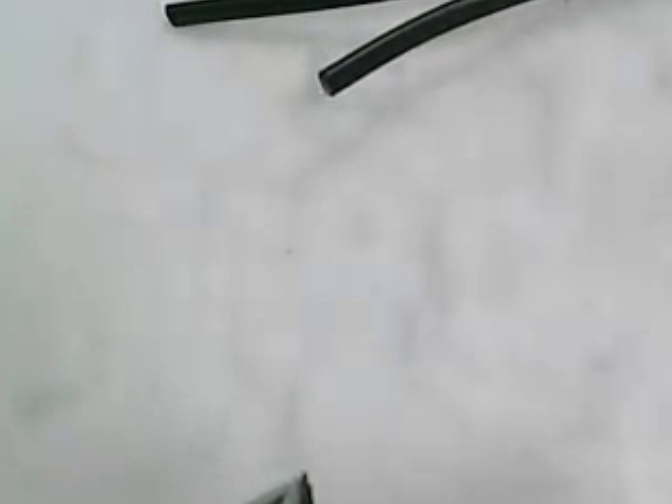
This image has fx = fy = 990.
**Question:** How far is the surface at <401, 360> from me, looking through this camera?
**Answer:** 7.0 inches.

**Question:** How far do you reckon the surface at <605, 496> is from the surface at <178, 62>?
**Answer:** 4.8 inches.

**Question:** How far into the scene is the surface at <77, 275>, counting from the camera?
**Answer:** 7.9 inches.

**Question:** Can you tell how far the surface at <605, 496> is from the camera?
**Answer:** 6.3 inches.

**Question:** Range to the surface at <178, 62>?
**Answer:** 8.4 inches.

